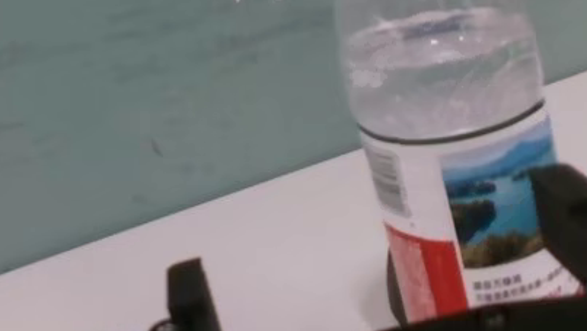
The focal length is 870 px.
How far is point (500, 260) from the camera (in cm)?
28.7
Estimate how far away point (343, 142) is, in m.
0.612
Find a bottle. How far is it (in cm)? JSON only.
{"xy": [440, 72], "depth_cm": 27.5}
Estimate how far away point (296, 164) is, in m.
0.608
